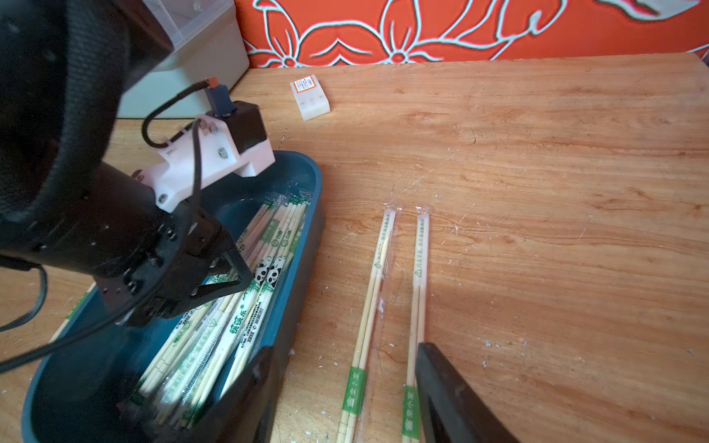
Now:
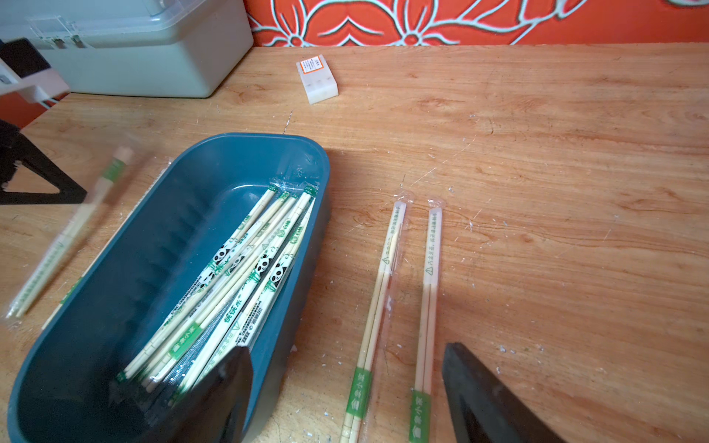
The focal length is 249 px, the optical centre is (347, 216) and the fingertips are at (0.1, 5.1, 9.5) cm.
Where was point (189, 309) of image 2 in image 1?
[196, 322]
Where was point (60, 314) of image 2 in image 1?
[68, 328]
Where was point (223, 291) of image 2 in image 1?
[226, 302]
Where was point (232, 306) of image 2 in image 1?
[236, 317]
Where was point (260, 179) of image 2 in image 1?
[257, 194]
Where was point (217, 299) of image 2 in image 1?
[221, 310]
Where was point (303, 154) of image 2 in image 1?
[297, 168]
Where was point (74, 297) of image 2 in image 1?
[82, 311]
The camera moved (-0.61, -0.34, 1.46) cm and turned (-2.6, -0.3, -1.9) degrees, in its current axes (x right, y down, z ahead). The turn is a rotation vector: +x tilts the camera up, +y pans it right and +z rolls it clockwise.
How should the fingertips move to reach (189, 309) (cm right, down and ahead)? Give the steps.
In image 1: (196, 322)
Lens distortion: small
Without the rotation = (196, 322) rotated by (2.6, 0.3, 1.9) degrees = (197, 304)
Disparity in x = 197 - 189 = 8 px, too small to triangulate
Depth by eye ~ 22.2 cm
Right of the camera ~ -14.1 cm
Down from the camera ~ 7.8 cm
Offset = (right, down, depth) - fingertips = (-14.1, 7.8, 22.2) - (0.1, 5.1, 9.5) = (-14.2, 2.7, 12.7) cm
Between the fingers? no
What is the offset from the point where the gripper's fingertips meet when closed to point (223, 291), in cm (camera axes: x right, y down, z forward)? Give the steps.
In image 1: (226, 302)
Lens distortion: small
Without the rotation = (226, 302) rotated by (2.6, 0.3, 1.9) degrees = (227, 285)
Disparity in y = 285 - 291 = -6 px, too small to triangulate
Depth by eye ~ 22.9 cm
Right of the camera ~ -11.4 cm
Down from the camera ~ 6.5 cm
Offset = (right, down, depth) - fingertips = (-11.4, 6.5, 22.9) - (0.1, 5.1, 9.5) = (-11.5, 1.4, 13.4) cm
Between the fingers? no
